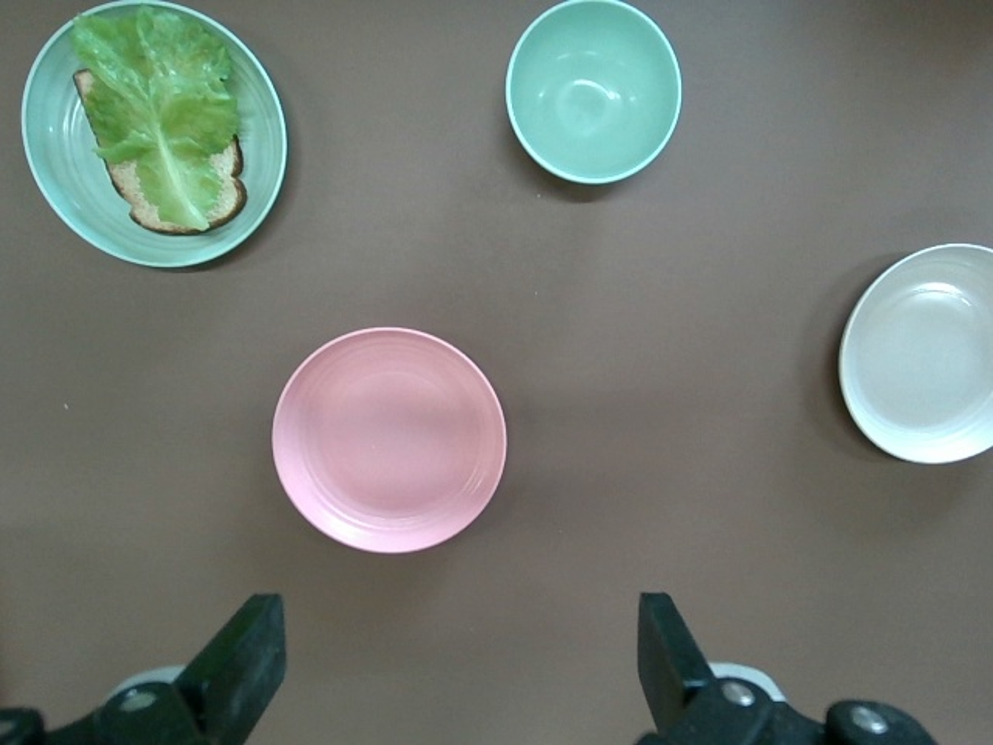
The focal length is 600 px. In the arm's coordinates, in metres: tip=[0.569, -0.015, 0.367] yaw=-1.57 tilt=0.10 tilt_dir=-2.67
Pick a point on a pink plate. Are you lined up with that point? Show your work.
Pink plate: at (388, 427)
Where the gripper would land: (470, 379)
Error right in the picture ≈ -0.074 m
Error up in the picture ≈ -0.044 m
Picture right, in the arm's axes = (cos(yaw), sin(yaw)) = (cos(-1.57), sin(-1.57)) = (0.001, -1.000)
Picture up, in the arm's axes = (-sin(yaw), cos(yaw)) = (1.000, 0.001)
Move = error right · picture right + error up · picture up = -0.074 · (0.001, -1.000) + (-0.044) · (1.000, 0.001) = (-0.044, 0.074) m
Goal = tip + move = (0.569, -0.015) + (-0.044, 0.074) = (0.525, 0.059) m
Length of the move = √((-0.044)² + 0.074²) = 0.086 m
Lined up (within 0.02 m)? 0.086 ≥ 0.02, so no
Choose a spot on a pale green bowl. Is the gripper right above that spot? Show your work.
Pale green bowl: at (595, 84)
Where the gripper would land: (470, 379)
Error right in the picture ≈ 0.107 m
Error up in the picture ≈ 0.238 m
Picture right, in the arm's axes = (cos(yaw), sin(yaw)) = (cos(-1.57), sin(-1.57)) = (0.001, -1.000)
Picture up, in the arm's axes = (-sin(yaw), cos(yaw)) = (1.000, 0.001)
Move = error right · picture right + error up · picture up = 0.107 · (0.001, -1.000) + 0.238 · (1.000, 0.001) = (0.238, -0.107) m
Goal = tip + move = (0.569, -0.015) + (0.238, -0.107) = (0.807, -0.122) m
Length of the move = √(0.238² + (-0.107)²) = 0.261 m
Lined up (within 0.02 m)? 0.261 ≥ 0.02, so no
